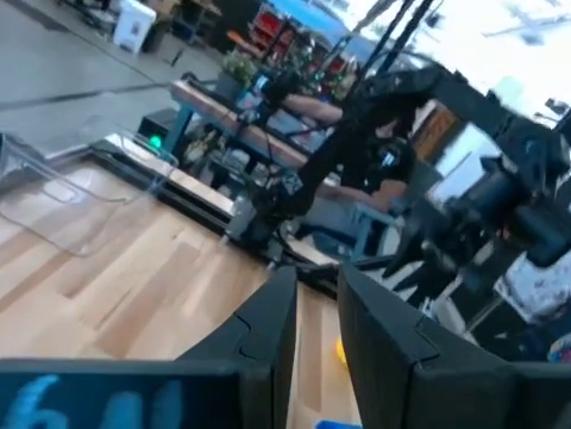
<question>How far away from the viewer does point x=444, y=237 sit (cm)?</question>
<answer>48.1</answer>
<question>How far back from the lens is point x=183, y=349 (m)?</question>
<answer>0.493</answer>
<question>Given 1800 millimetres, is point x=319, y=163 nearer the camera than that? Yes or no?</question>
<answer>yes</answer>
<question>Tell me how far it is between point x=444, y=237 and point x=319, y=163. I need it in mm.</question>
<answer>293</answer>
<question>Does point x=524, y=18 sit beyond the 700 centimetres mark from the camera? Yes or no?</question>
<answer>no</answer>
